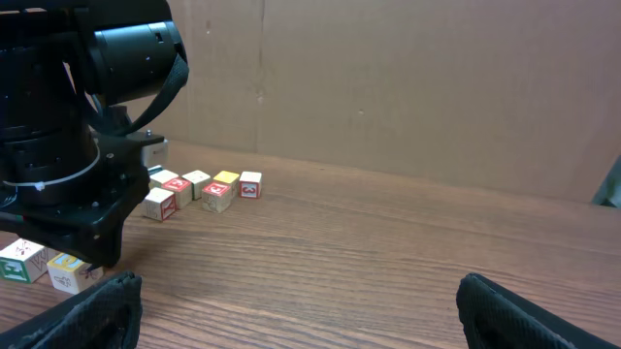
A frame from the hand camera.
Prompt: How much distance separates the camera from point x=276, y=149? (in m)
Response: 0.636 m

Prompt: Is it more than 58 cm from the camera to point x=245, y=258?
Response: no

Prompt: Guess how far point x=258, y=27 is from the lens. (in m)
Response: 0.544 m

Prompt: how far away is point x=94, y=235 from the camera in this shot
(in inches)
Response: 8.4 in

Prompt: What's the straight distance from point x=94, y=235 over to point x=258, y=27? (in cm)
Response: 44.8 cm

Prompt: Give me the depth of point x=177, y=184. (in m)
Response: 0.434 m

